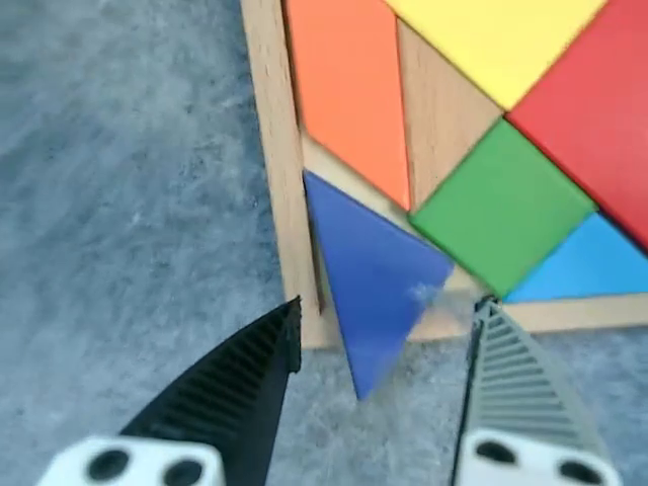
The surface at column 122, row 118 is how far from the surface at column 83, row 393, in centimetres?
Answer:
About 9.5 centimetres.
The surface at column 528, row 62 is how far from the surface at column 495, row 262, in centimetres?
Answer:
About 5.1 centimetres.
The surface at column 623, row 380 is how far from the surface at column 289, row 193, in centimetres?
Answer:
About 12.3 centimetres.
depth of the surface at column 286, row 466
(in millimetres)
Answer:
About 164 millimetres.
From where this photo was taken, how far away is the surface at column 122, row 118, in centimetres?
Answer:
About 12.8 centimetres.
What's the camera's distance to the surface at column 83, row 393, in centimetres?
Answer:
About 15.7 centimetres.
